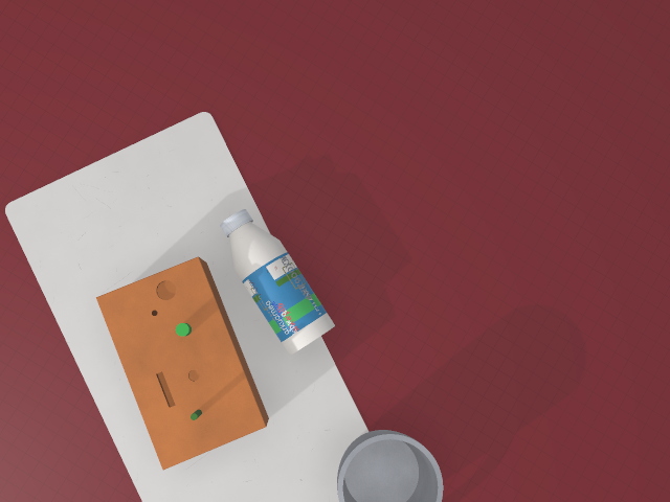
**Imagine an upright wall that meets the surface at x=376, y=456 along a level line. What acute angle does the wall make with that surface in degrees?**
90

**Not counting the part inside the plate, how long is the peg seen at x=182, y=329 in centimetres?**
2

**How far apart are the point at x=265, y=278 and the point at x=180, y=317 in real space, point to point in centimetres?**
9

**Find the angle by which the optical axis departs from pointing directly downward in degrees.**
6

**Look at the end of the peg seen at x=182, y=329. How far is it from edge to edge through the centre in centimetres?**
1

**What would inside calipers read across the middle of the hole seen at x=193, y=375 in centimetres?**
1

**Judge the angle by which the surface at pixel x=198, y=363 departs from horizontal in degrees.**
0

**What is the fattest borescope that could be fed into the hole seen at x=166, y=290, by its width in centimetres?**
2

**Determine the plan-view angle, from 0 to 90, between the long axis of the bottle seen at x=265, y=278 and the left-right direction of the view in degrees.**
57

